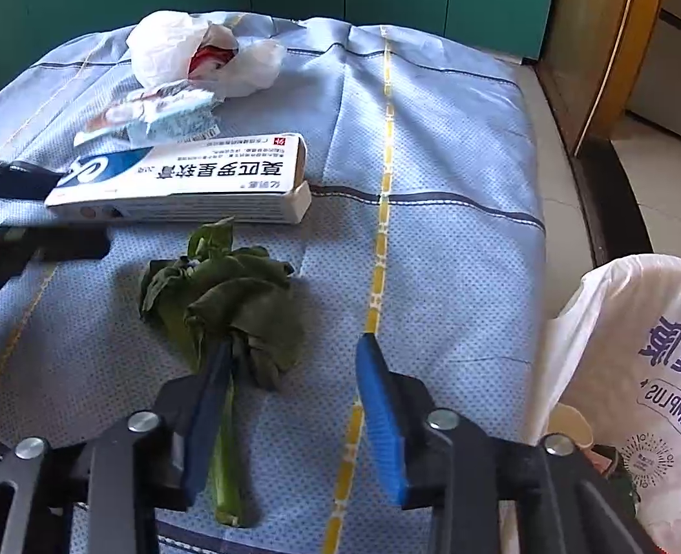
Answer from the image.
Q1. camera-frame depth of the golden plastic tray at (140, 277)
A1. Not visible

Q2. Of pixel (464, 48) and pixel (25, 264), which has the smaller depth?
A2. Pixel (25, 264)

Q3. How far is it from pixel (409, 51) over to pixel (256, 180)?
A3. 22.7 cm

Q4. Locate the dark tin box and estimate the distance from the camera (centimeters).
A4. Not in frame

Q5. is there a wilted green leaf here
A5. Yes

